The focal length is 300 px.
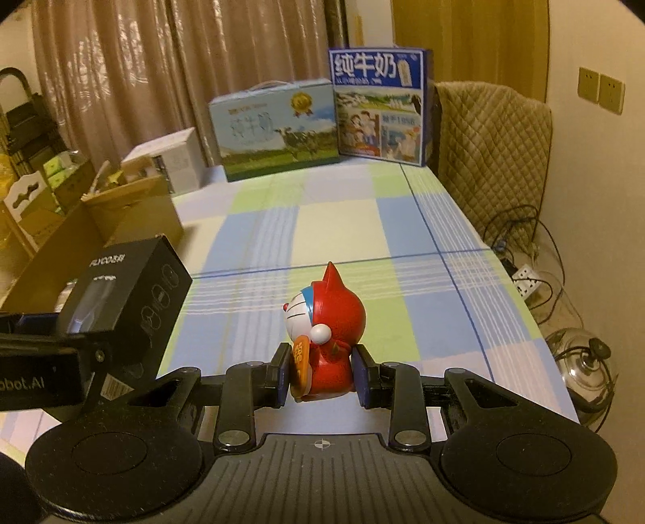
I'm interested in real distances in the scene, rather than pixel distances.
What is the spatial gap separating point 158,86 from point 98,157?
612 mm

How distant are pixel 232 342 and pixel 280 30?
1467mm

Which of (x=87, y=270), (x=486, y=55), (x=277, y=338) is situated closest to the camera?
(x=87, y=270)

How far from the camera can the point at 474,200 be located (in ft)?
2.546

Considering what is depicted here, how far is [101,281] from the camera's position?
0.504 ft

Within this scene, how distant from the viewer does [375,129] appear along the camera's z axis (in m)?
0.627

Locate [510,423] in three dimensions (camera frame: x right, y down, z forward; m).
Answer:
(0.044, 0.034, 0.055)

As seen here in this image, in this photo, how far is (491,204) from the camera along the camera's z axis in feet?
2.571

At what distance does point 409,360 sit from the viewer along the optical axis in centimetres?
30.7

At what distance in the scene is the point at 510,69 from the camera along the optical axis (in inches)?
22.19

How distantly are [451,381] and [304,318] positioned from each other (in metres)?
0.076

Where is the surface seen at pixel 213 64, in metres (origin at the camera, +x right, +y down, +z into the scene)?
(-0.562, -1.107, 1.184)

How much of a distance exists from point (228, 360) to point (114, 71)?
1792mm

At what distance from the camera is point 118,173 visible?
1019mm

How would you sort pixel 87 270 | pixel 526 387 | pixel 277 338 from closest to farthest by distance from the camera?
pixel 87 270 → pixel 526 387 → pixel 277 338

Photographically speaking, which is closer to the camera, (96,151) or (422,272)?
(422,272)

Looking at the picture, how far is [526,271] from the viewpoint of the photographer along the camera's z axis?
0.682m

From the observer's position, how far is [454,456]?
4.9cm

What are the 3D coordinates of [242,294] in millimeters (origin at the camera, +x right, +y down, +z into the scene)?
(-111, 21, 406)

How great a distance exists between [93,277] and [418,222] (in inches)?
18.28

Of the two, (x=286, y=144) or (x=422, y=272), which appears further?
(x=286, y=144)

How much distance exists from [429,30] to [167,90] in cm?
136.5

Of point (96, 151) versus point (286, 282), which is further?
point (96, 151)
